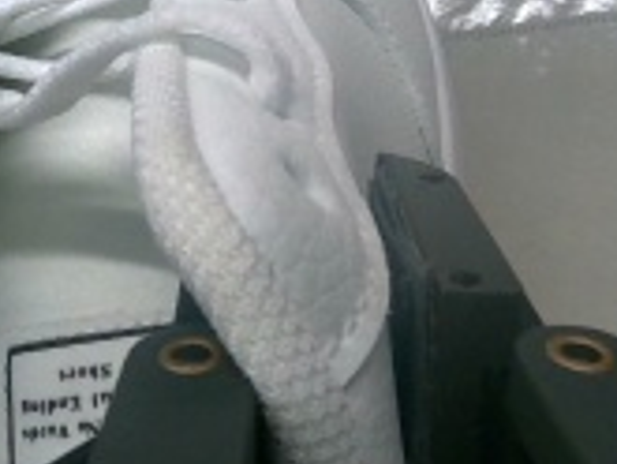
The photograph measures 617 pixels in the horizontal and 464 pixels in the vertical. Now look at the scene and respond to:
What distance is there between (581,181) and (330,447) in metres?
0.160

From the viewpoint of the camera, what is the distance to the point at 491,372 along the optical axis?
0.254ft

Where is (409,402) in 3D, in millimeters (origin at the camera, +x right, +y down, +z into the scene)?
(10, 16, 81)

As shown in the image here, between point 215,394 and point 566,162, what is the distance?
17.1cm

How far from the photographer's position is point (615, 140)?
0.217m

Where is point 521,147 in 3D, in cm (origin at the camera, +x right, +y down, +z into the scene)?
(5.8, -2.3, 22.5)

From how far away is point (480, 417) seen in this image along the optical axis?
78 millimetres

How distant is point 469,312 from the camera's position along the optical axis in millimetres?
78

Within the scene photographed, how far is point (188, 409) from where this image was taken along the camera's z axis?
66 mm

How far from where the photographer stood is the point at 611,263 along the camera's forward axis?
0.656ft

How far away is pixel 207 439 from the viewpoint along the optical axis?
0.063 m

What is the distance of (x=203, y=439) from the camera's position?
63 millimetres

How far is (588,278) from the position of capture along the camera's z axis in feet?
0.656

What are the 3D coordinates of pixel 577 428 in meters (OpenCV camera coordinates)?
(0.020, 0.014, 0.062)

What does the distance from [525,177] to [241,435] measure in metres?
0.171
